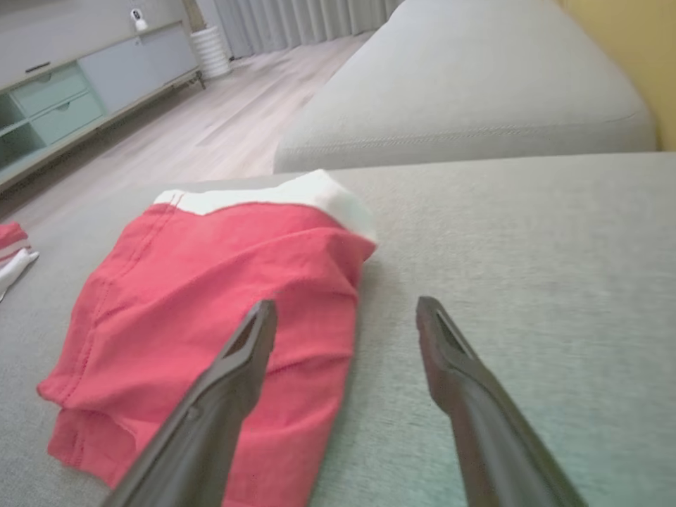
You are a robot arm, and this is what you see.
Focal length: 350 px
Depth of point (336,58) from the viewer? 2735mm
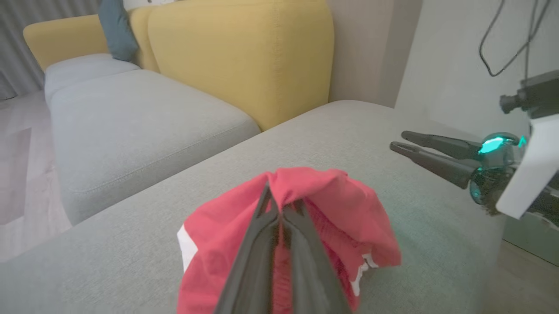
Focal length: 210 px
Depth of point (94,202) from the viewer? 473mm
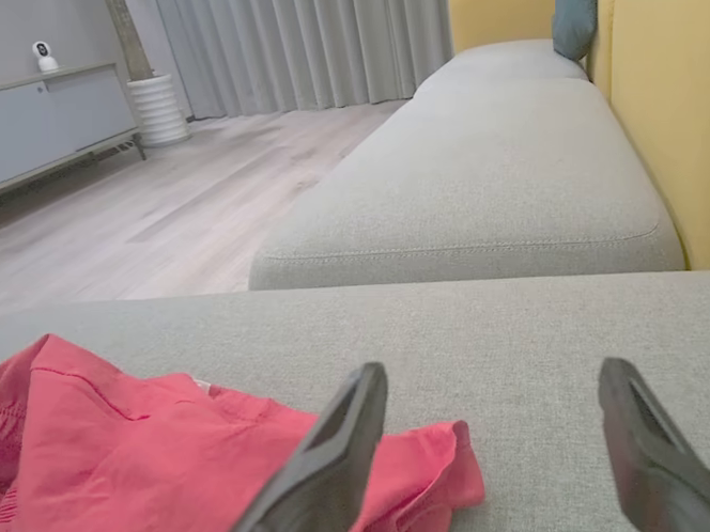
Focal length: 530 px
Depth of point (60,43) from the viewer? 3374mm
